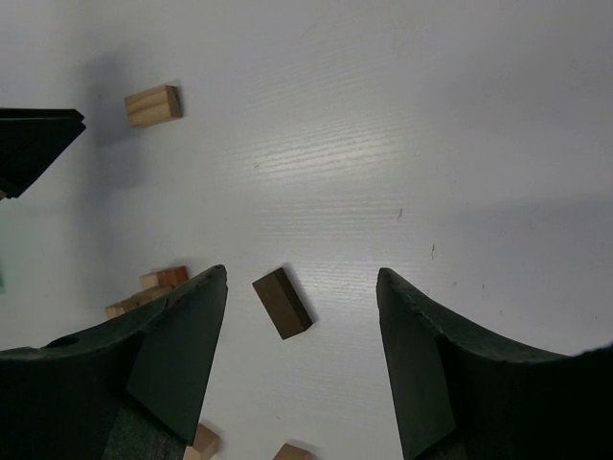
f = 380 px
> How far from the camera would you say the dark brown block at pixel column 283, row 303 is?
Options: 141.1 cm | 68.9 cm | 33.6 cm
33.6 cm
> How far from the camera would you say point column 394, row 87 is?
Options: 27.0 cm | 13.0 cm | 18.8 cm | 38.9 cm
27.0 cm
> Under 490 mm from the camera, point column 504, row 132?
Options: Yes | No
Yes
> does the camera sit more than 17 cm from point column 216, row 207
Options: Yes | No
Yes
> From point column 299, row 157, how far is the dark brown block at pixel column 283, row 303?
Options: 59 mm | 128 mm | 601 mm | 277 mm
128 mm
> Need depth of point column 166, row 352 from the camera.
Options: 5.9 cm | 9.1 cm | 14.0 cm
9.1 cm
